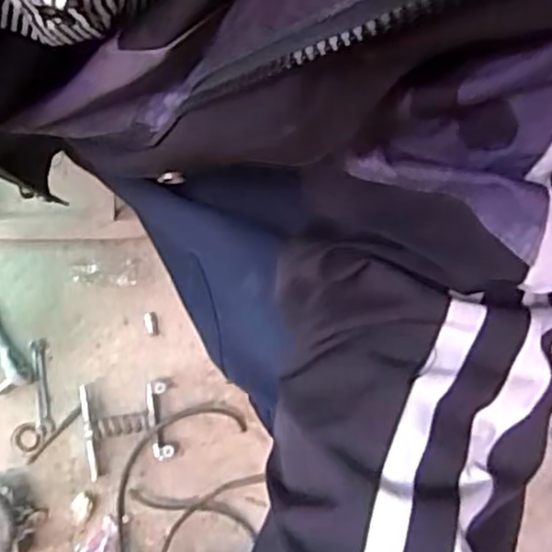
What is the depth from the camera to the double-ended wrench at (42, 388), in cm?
77.9
